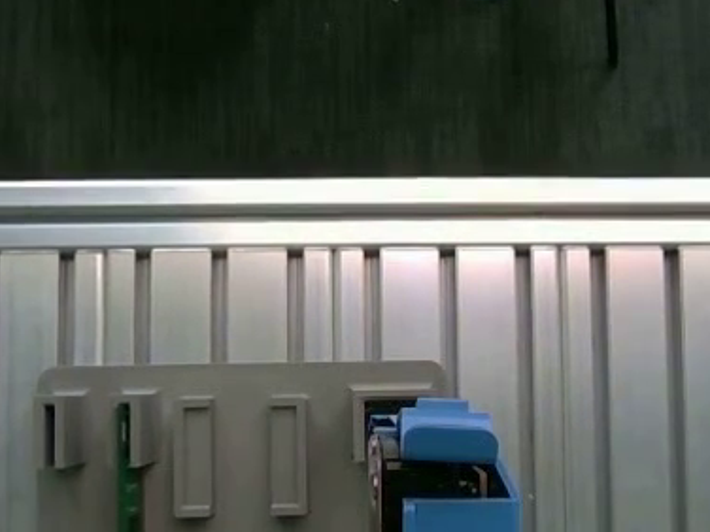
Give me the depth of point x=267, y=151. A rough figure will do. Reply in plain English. The depth is 4 ft.
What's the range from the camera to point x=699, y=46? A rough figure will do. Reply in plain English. It's roughly 4 ft from the lens.
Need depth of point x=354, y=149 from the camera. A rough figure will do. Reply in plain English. The depth is 4 ft.
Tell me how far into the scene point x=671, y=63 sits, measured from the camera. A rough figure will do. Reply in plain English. 4 ft.
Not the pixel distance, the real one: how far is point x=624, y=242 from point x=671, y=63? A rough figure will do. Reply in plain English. Just about 3 ft.
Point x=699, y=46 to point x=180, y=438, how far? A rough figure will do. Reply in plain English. About 4 ft.
